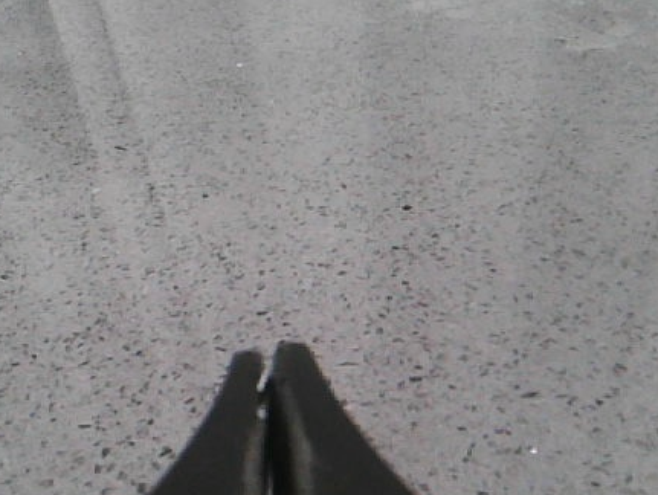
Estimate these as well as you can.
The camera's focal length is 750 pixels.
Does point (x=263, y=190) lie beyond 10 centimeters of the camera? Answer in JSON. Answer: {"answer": true}
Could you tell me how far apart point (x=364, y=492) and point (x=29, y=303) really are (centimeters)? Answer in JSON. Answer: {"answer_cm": 18.2}
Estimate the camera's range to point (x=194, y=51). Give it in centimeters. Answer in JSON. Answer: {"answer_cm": 40.0}
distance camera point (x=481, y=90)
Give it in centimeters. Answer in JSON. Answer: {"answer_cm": 34.5}
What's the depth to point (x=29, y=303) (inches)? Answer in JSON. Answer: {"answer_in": 9.1}
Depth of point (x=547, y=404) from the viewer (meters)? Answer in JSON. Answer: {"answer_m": 0.197}
